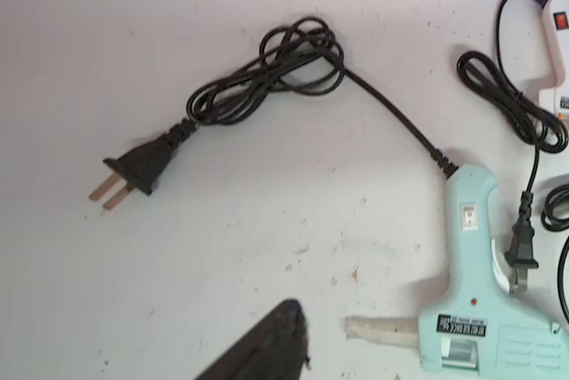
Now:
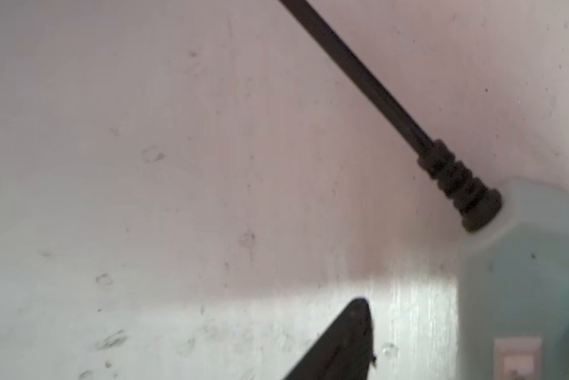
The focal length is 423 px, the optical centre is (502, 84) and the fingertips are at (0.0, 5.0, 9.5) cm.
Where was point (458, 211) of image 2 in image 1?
[443, 172]
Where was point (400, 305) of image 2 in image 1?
[421, 226]
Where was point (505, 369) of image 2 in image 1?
[463, 214]
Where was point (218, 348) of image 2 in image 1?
[346, 251]
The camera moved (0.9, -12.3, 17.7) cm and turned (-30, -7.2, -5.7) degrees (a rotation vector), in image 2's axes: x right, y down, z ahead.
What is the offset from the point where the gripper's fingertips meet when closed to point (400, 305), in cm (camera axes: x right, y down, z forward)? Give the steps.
Same point in image 1: (421, 226)
Lens distortion: small
Corrected for the turn = (421, 226) rotated by (30, 7.2, 5.7) degrees = (476, -8)
Disparity in y = -8 - 305 = -313 px
Pixels from centre = -8 - 84 = -92 px
Depth = (focal length · move down - pixels from centre · move ahead) / disparity = (423 · (-12.3) - (-92) · 17.7) / (-313) = (-5202.9 - (-1628.4)) / (-313) = -3574.5 / (-313) = 11.4 cm
Right of the camera ≈ -2.8 cm
Down from the camera ≈ 5.6 cm
From the fingertips = (right, down, depth) - fingertips = (-2.8, 5.6, 11.4) - (0.0, 5.0, 9.5) = (-2.8, 0.6, 1.9) cm
If I closed now, would that point be between the fingertips? maybe
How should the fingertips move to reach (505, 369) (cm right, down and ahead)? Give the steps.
Same point in image 1: (463, 214)
Lens distortion: small
Corrected for the turn = (463, 214) rotated by (30, 7.2, 5.7) degrees = (516, -15)
Disparity in y = -15 - 369 = -384 px
Pixels from centre = -15 - 84 = -99 px
Depth = (focal length · move down - pixels from centre · move ahead) / disparity = (423 · (-12.3) - (-99) · 17.7) / (-384) = (-5202.9 - (-1752.3)) / (-384) = -3450.6 / (-384) = 9.0 cm
Right of the camera ≈ 0.0 cm
Down from the camera ≈ 5.7 cm
From the fingertips = (right, down, depth) - fingertips = (0.0, 5.7, 9.0) - (0.0, 5.0, 9.5) = (0.0, 0.7, -0.5) cm
If I closed now, would that point be between the fingertips? yes
